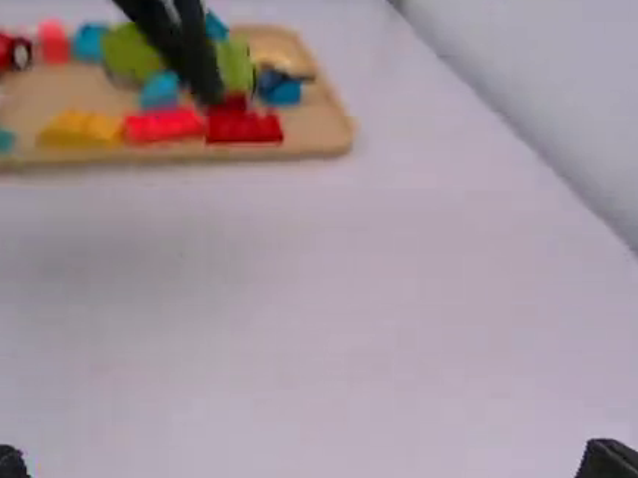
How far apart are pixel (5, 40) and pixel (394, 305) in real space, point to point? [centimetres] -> about 44.7 cm
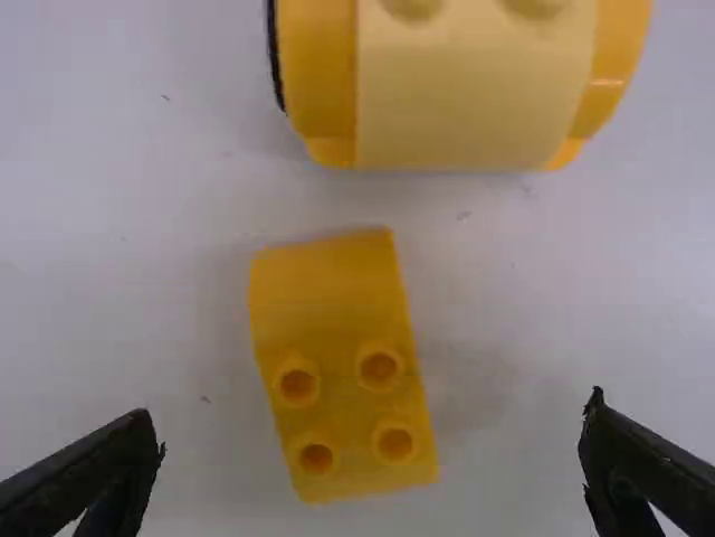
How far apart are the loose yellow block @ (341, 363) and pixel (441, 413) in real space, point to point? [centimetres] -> about 4.0 cm
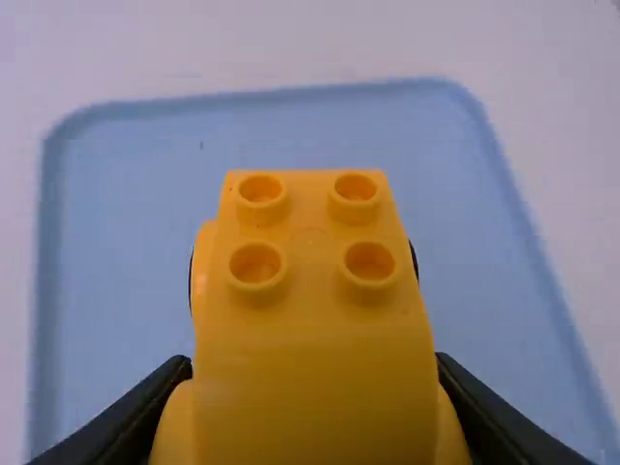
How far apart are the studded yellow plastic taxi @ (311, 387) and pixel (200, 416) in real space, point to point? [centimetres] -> about 1.9 cm
